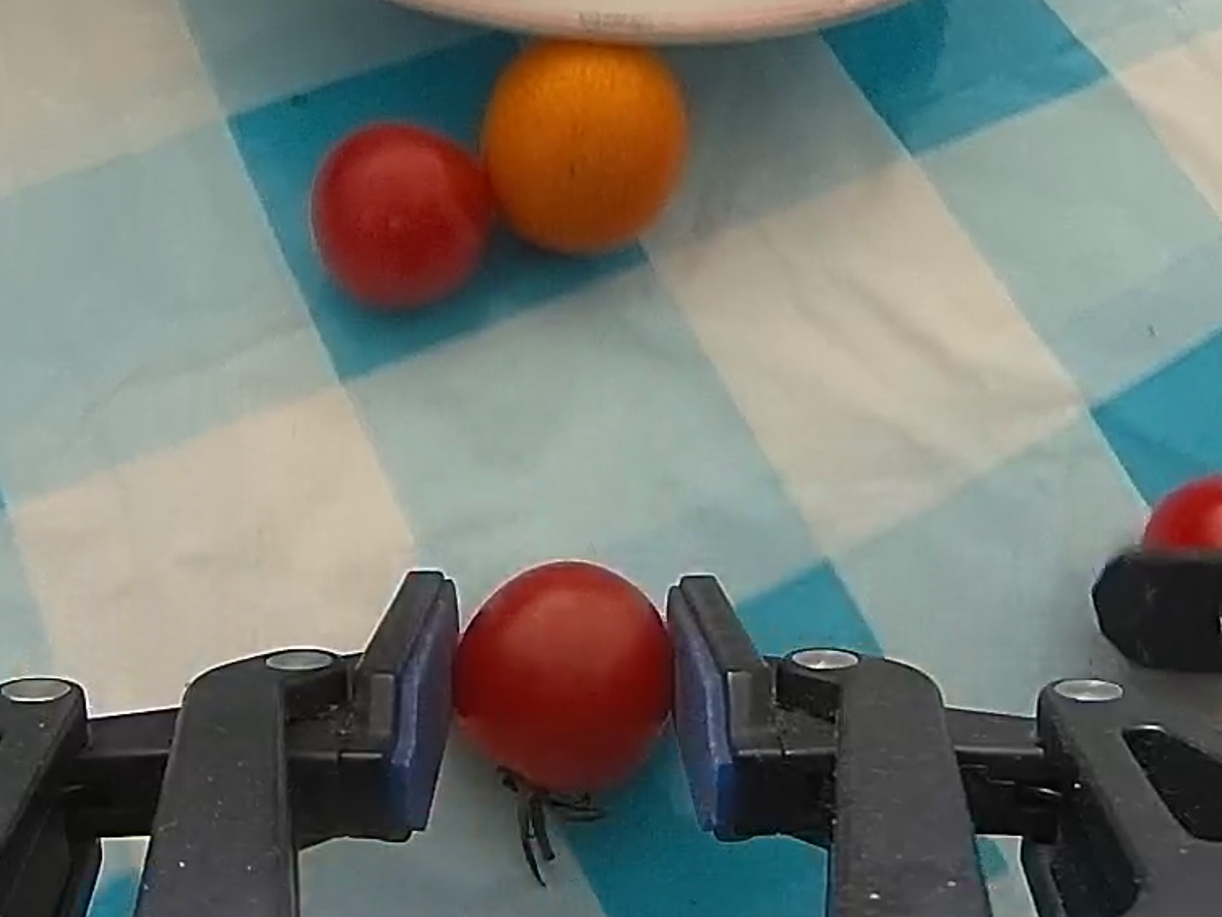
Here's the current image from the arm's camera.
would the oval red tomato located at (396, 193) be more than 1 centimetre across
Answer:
yes
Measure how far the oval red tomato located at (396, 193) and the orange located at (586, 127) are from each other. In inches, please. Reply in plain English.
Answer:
distance from the oval red tomato located at (396, 193) to the orange located at (586, 127) is roughly 1.2 inches
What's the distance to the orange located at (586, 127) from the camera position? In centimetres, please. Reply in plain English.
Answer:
The orange located at (586, 127) has a depth from the camera of 17.9 centimetres.
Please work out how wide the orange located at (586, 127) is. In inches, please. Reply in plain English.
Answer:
Edge to edge, the orange located at (586, 127) spans 1.2 inches.
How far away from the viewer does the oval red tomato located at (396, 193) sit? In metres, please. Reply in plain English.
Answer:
The range from the camera to the oval red tomato located at (396, 193) is 0.177 metres.
